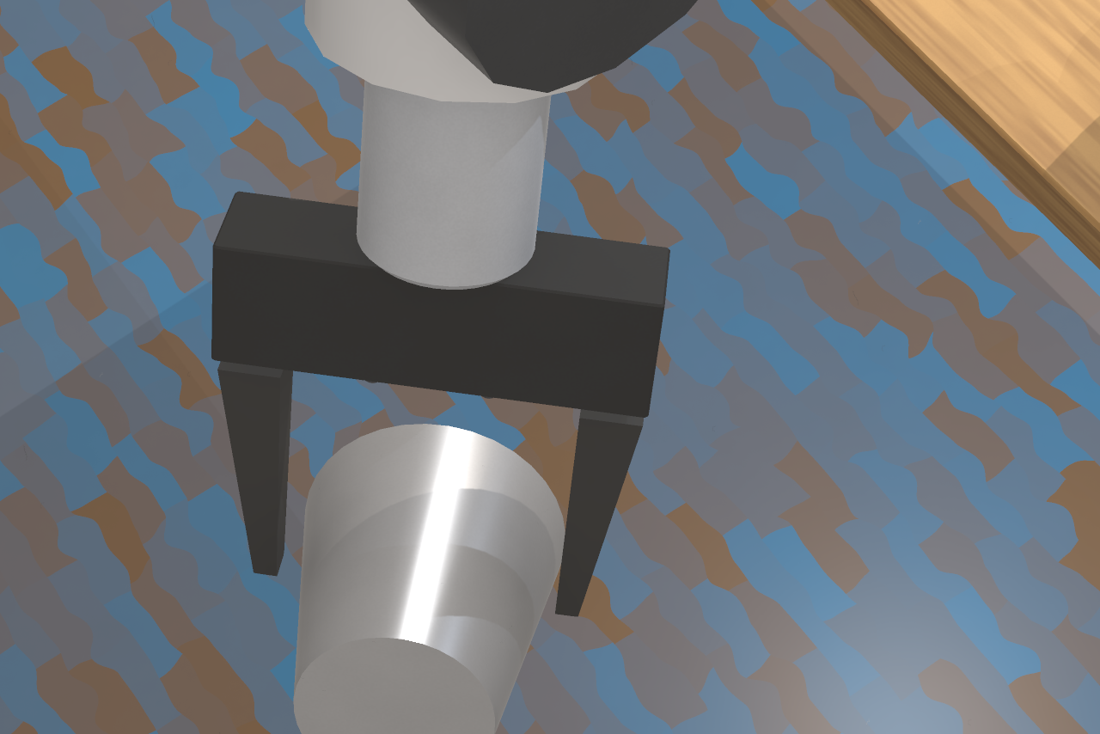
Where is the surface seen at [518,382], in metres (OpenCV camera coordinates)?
(-0.009, 0.005, 0.653)

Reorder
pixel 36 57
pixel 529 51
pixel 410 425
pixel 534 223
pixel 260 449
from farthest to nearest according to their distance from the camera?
pixel 36 57
pixel 410 425
pixel 260 449
pixel 534 223
pixel 529 51

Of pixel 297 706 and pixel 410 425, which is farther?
pixel 410 425

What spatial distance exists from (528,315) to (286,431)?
0.098m

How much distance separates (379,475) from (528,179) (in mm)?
146

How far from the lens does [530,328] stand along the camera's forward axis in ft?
2.106

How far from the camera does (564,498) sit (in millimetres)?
1895

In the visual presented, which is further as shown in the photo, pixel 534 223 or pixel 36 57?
pixel 36 57

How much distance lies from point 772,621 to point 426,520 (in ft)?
3.772

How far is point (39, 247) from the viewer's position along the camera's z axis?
2.061m

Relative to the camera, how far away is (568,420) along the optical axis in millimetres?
1929

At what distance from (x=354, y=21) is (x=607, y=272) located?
11.4cm

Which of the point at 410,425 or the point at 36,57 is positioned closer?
the point at 410,425

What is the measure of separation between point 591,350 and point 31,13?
1.660 m

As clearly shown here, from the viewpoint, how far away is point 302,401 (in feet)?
6.433

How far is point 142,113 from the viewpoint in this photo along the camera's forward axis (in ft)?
6.955

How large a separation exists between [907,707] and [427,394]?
0.486 meters

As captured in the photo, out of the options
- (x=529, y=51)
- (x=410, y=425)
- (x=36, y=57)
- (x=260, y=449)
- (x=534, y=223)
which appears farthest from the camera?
(x=36, y=57)

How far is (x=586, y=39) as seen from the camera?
569 mm

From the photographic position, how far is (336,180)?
81.31 inches

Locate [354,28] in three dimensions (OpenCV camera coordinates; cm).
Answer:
(-4.9, -8.5, 57.5)

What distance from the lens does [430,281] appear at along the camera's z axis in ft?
2.050

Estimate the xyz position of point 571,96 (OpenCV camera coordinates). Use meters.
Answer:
(0.019, -0.247, 2.084)
